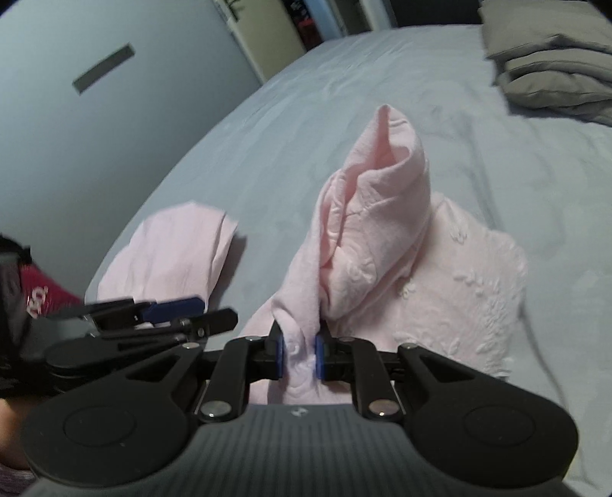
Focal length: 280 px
The distance between the camera and the spot at pixel [232, 390] comes out to 0.06 meters.
How much farther the spot at pixel [403, 33] is than the spot at pixel [181, 327] from the camera: 0.80 meters.
The spot at pixel [152, 367] sits 0.07 meters from the camera.
The spot at pixel [365, 434] sits 0.05 meters from the camera.
The spot at pixel [187, 402] lies at roughly 0.06 meters from the camera.
The estimated depth of the spot at pixel [505, 410] from the camera is 0.05 meters.
The distance separating the spot at pixel [181, 327] and the spot at pixel [365, 434] is roughly 0.15 meters.
